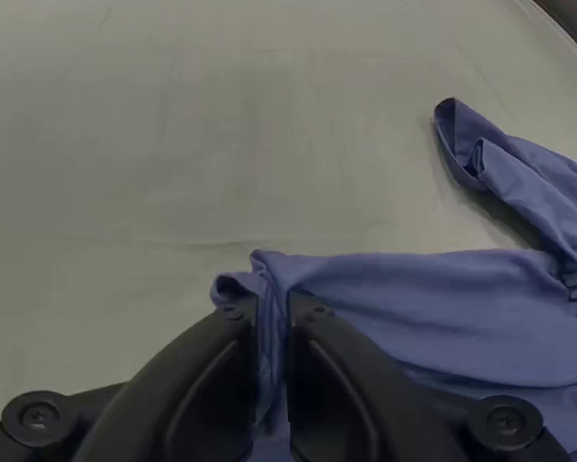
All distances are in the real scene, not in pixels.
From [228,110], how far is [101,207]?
0.447 ft

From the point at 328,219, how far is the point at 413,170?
9.2cm

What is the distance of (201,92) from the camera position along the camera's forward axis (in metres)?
0.265

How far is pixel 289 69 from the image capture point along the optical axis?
0.291m

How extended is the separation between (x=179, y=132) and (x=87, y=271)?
0.438 feet

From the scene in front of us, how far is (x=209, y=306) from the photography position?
0.637 feet

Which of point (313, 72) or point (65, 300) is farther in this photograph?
point (313, 72)

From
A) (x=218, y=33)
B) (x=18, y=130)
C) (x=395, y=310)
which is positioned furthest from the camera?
(x=218, y=33)

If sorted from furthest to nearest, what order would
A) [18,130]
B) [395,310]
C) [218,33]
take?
1. [218,33]
2. [18,130]
3. [395,310]

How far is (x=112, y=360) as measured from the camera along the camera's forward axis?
17.1 centimetres

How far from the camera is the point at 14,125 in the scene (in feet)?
0.739

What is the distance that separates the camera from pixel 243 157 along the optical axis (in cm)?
24.1

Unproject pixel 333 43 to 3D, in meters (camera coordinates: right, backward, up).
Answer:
(0.055, -0.319, 0.215)

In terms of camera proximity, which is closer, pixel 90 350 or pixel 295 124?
pixel 90 350

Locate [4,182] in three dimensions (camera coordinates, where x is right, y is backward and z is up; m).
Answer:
(-0.250, -0.202, 0.027)

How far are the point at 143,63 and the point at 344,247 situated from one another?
27.3cm

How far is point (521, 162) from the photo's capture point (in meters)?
0.243

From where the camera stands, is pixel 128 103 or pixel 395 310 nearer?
pixel 395 310

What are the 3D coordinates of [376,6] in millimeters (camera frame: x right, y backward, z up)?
(140, -379, 330)

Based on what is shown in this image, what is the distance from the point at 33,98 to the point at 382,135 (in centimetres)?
36.3

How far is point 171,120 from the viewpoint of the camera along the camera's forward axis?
0.814ft

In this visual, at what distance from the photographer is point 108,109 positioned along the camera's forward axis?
24.6 cm

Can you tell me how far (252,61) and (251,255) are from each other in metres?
0.206
